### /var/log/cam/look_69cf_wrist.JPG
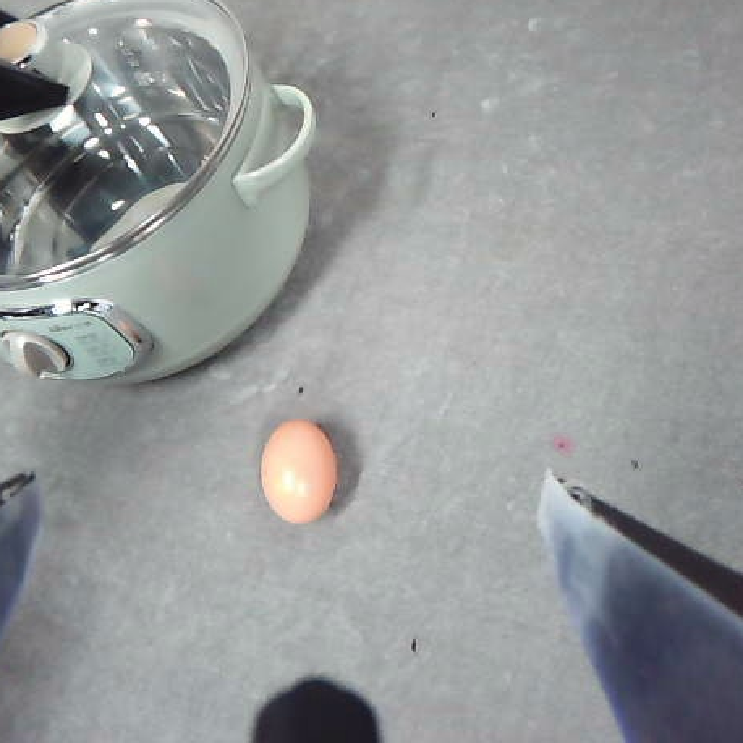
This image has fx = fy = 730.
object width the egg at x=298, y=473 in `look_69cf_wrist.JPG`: 4.4 centimeters
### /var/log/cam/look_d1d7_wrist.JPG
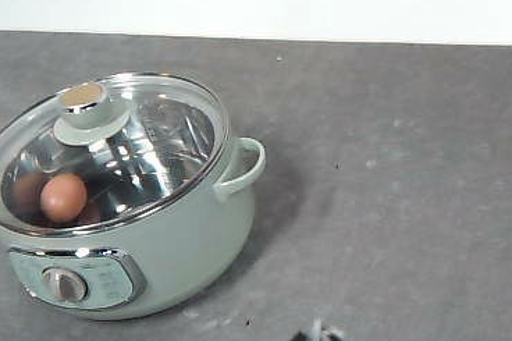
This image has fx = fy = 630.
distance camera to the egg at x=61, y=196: 62.8 centimeters
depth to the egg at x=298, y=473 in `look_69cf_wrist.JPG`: 39.4 centimeters
